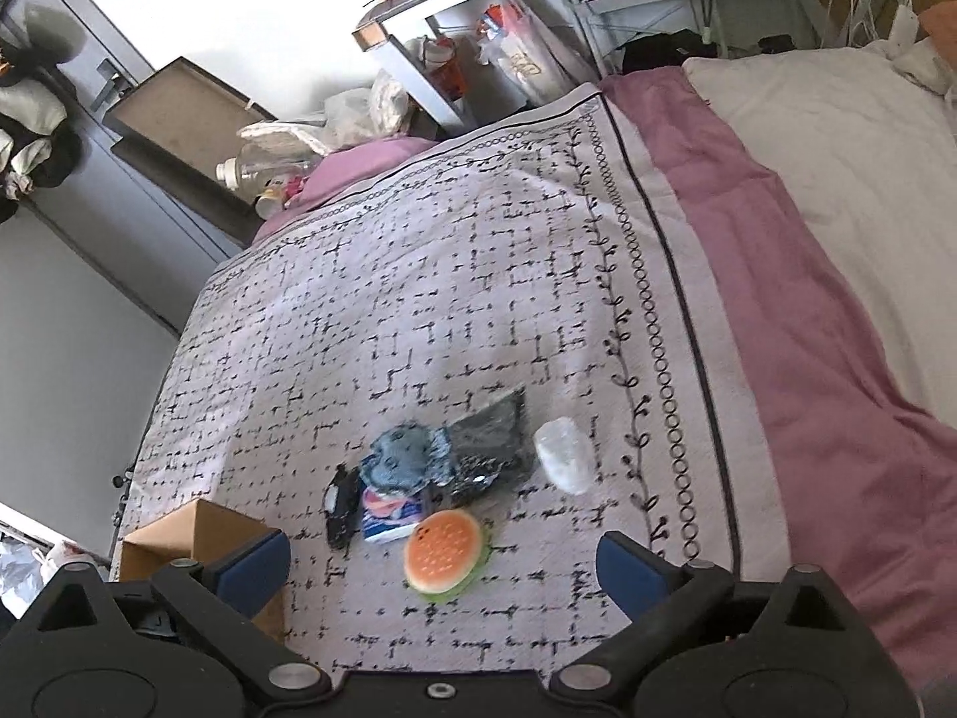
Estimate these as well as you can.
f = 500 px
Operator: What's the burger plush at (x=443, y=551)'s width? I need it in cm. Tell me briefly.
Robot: 4.9 cm wide.
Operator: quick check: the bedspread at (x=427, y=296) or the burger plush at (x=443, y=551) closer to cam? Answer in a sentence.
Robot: The nearer one is the burger plush.
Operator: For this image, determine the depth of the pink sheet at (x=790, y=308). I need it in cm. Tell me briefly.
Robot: 27.8 cm, roughly.
